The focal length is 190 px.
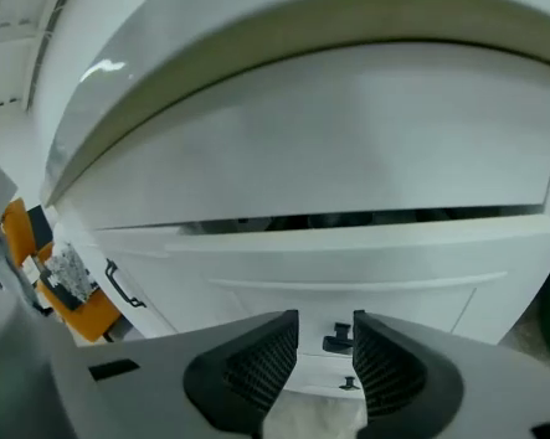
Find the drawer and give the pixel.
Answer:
(422, 257)

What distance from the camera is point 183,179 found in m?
0.148

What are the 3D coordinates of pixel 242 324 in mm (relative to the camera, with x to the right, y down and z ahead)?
(-19, 54, 93)

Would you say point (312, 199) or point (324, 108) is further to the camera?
point (312, 199)

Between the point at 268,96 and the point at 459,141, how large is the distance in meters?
0.105

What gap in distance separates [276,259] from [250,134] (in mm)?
80

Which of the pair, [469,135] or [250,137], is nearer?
[469,135]

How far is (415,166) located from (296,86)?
76mm

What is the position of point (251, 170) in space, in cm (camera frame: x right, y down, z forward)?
(-1.6, -3.1, 12.0)

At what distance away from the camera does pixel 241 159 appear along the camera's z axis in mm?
119

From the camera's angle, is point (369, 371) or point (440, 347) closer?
point (440, 347)

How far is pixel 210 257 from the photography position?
0.147 m

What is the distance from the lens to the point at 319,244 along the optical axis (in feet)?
0.346

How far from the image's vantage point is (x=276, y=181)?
11.8 cm

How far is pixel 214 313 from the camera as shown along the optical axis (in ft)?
0.819

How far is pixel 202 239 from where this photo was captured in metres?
0.154

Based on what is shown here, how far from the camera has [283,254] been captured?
11.7cm

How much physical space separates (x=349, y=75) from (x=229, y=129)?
0.075 metres
